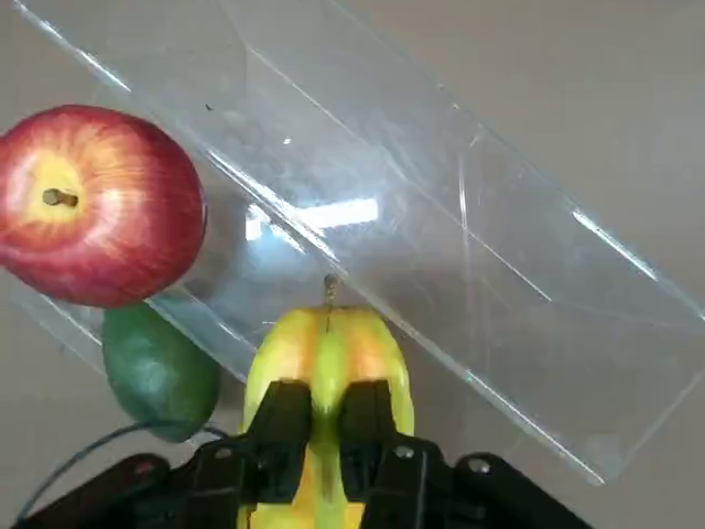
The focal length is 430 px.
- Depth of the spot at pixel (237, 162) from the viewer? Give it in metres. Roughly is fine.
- 0.30 m
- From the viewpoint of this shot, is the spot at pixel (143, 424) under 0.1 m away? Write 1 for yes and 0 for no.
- 0
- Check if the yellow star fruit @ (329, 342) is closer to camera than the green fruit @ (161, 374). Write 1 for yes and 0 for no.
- 1
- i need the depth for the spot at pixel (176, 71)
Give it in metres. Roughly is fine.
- 0.30 m
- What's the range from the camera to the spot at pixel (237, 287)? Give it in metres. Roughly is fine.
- 0.31 m
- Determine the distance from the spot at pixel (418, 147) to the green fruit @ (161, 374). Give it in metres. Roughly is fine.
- 0.22 m
